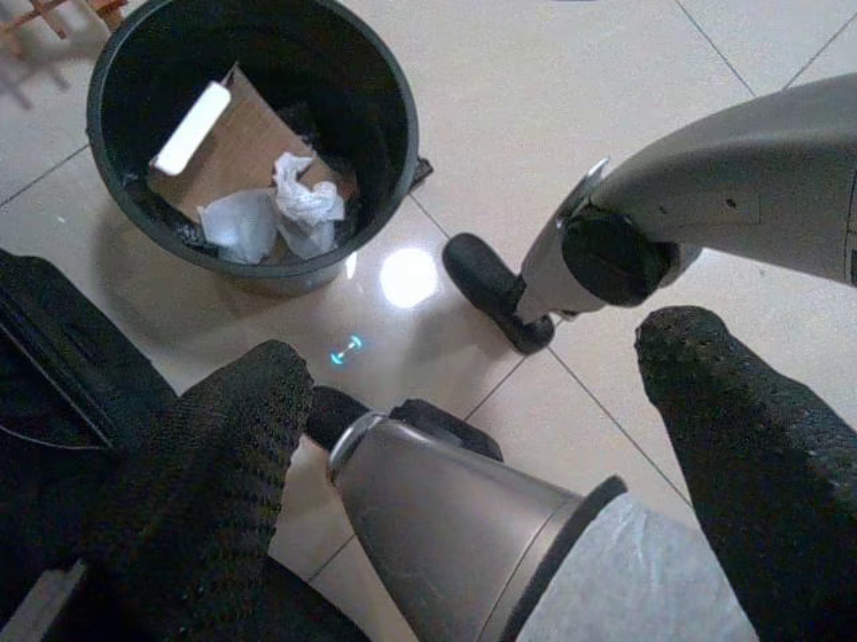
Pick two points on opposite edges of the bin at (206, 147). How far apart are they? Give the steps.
True size ≈ 23.9 cm
Edge pixels: (91, 147), (417, 147)
Size in the image = 417 - 91 = 326 px
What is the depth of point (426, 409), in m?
0.333
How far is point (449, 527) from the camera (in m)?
0.190
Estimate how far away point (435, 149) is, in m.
0.689
